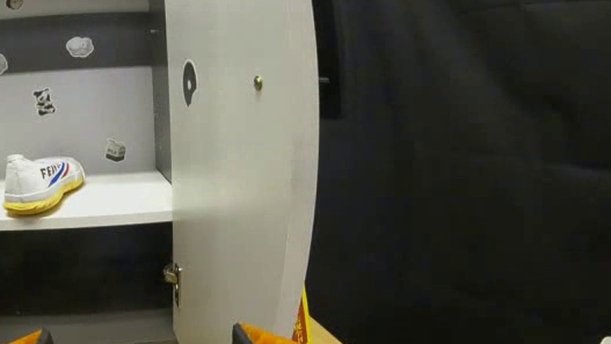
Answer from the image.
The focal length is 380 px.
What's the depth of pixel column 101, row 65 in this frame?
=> About 56.9 cm from the camera.
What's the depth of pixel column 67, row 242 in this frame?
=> About 61.8 cm from the camera.
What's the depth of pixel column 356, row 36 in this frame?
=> About 106.4 cm from the camera.
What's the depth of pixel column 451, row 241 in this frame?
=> About 97.3 cm from the camera.
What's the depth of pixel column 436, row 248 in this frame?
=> About 100.2 cm from the camera.
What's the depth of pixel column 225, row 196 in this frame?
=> About 27.2 cm from the camera.
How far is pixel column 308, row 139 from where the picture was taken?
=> Looks like 19.2 cm.
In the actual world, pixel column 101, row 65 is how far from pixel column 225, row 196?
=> Estimated: 48.5 cm.
